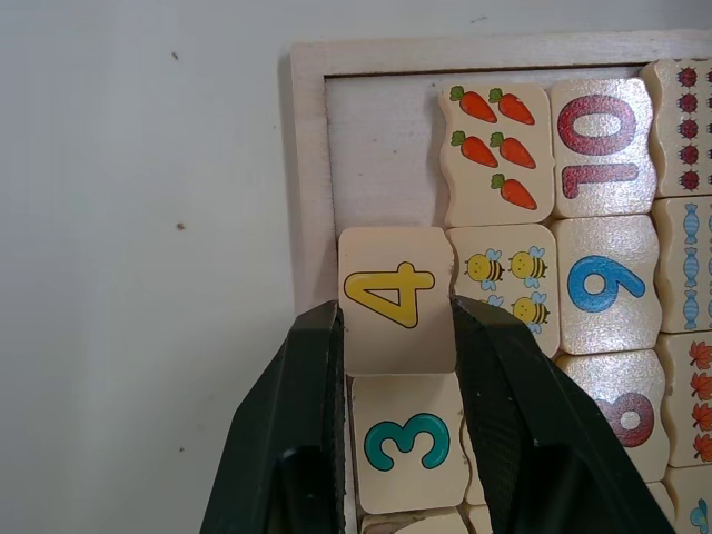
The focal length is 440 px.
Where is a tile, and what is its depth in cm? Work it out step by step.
Position in the image: (612, 312)
Edge pixels: (603, 218), (614, 350)
Span in pixels = √((614 - 603)² + (350 - 218)²) = 132 px
Actual span ≈ 3.4 cm
Depth = focal length × actual span / span in pixels = 440 × 3.4 / 132 = 11.3 cm
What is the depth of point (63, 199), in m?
0.106
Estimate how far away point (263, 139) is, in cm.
10.9
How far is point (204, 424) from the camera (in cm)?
11.0
